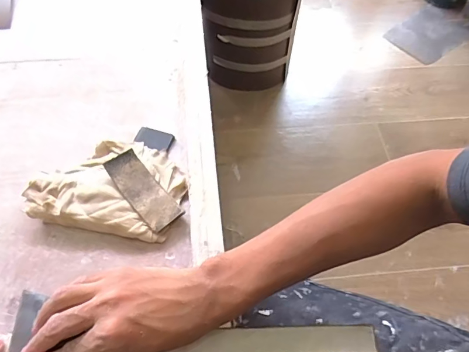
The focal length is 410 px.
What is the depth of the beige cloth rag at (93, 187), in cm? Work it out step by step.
Edges: (38, 174), (180, 202)
Real size ≈ 18.9 cm
Size in pixels = √((180 − 38)² + (202 − 174)²) = 145 px
Distance from the camera = focal length × real size ÷ size in pixels = 410 × 18.9 ÷ 145 = 53.4 cm
